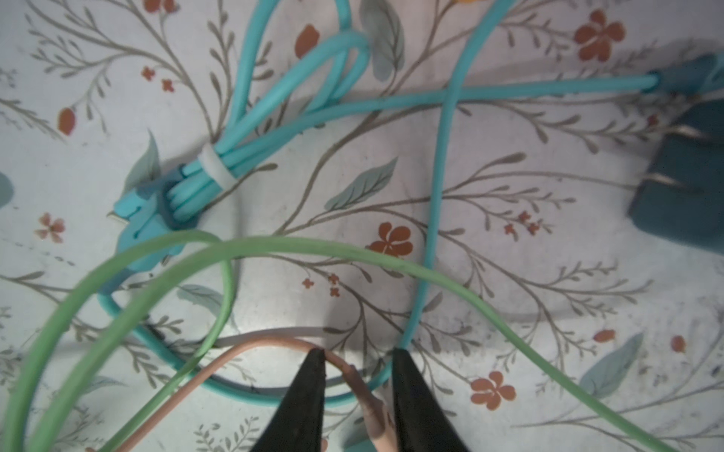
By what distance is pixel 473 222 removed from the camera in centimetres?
9.4

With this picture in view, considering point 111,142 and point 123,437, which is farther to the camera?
point 123,437

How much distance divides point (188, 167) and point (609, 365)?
0.182m

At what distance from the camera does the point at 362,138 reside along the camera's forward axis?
0.287 feet

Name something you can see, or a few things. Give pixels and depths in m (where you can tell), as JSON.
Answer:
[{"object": "pink plug", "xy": [370, 402], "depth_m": 0.095}, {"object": "green cable", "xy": [352, 250]}, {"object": "teal cable", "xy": [438, 195]}]

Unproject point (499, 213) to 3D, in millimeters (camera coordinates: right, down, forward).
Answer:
(52, -3, 93)

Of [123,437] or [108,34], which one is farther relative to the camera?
[123,437]

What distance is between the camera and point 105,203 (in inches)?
3.62

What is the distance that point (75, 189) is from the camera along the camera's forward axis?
0.298 feet

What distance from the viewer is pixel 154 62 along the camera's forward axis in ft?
0.270

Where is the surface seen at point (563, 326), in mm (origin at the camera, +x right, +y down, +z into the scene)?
(84, 40, 103)

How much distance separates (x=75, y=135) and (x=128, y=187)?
0.074 ft

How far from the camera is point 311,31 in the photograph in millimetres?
81

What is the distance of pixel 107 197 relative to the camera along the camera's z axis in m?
0.091

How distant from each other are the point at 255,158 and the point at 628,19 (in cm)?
12.8

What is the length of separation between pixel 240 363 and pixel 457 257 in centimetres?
9.8

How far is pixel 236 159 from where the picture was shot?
8.5cm
